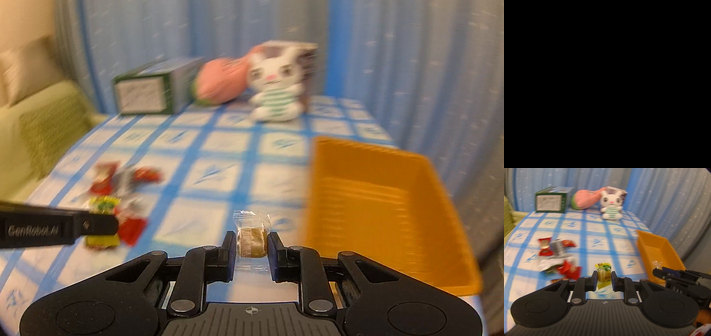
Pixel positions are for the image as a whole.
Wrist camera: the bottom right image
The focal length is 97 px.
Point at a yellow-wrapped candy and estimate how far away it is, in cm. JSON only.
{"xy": [603, 275], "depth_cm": 14.8}
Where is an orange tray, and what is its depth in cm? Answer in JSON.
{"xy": [659, 250], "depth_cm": 47.8}
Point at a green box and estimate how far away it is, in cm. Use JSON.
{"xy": [552, 201], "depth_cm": 43.8}
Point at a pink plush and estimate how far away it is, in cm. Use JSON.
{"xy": [586, 199], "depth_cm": 53.2}
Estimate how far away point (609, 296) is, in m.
0.246
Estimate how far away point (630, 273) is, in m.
0.321
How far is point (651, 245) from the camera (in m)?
0.474
